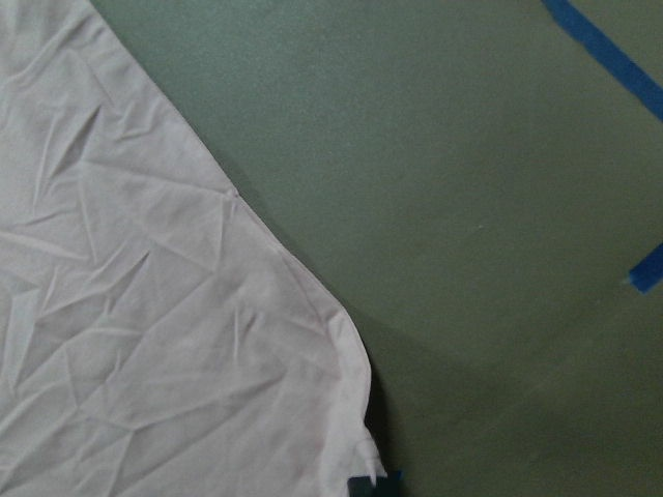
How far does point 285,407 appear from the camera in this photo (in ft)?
0.656

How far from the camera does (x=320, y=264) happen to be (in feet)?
0.673

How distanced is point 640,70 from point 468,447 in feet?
0.554

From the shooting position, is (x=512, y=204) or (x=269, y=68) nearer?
(x=512, y=204)

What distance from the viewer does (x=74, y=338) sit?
0.708 ft

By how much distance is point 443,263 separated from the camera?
19.8cm

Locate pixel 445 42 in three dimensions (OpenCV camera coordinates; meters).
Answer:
(0.049, -0.089, 0.209)

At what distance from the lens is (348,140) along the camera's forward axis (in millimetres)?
210

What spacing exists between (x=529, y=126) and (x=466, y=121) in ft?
0.085

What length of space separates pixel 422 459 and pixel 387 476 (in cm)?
1.5

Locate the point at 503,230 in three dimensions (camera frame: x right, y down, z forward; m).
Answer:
(0.070, -0.007, 0.196)

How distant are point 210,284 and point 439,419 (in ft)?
0.365

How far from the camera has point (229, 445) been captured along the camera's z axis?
201mm

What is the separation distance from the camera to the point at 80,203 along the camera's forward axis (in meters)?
0.223

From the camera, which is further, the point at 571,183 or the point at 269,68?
the point at 269,68

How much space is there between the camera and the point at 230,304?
20.8 centimetres

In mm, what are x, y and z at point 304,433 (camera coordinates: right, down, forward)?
(-12, 77, 198)

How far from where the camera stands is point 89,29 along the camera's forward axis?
23.3 centimetres

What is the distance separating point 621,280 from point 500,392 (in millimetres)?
65

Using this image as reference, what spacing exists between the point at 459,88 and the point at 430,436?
0.477 feet
